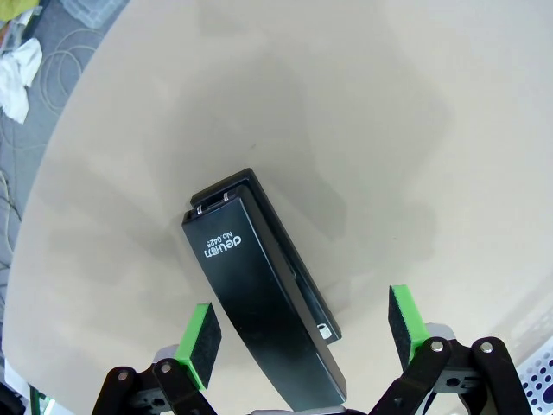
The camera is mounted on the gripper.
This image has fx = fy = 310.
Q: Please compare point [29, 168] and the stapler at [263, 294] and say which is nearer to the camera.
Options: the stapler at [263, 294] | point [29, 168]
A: the stapler at [263, 294]
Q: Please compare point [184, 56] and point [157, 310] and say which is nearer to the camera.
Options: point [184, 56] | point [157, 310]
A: point [184, 56]
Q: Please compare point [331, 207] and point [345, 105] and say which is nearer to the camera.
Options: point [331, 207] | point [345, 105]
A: point [345, 105]
